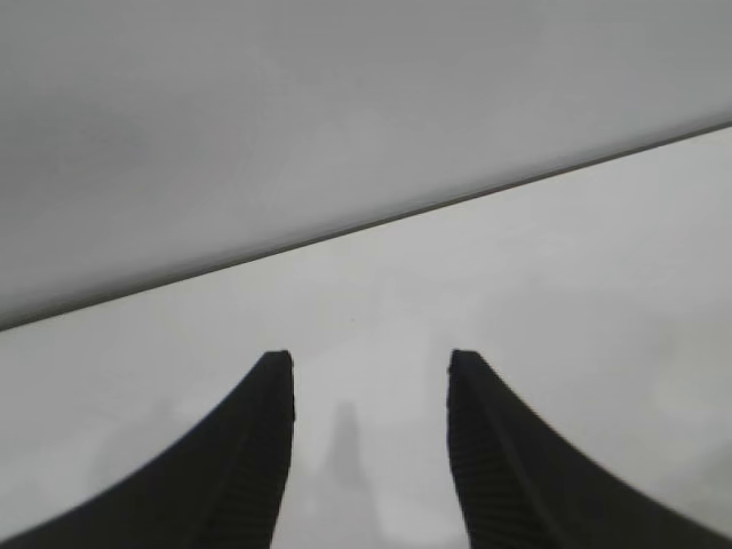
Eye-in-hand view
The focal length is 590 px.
**Let me check the distance from the spot at 238,60 to the spot at 318,520. Answer in cm. Return JSON.**
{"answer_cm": 18.1}

**From this vantage point, how far off is the spot at 238,60 in cm? Return JSON.**
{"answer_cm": 19.7}

**Camera-to-spot at 361,387 range in cm? Return JSON.**
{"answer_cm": 27.0}

**Depth-wise, which is further back, the spot at 418,189 or the spot at 318,520? Return JSON.**
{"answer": "spot at 418,189"}

**What's the extra depth of the spot at 302,429 beyond the spot at 85,109 in cm? Return JSON.**
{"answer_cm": 6.5}

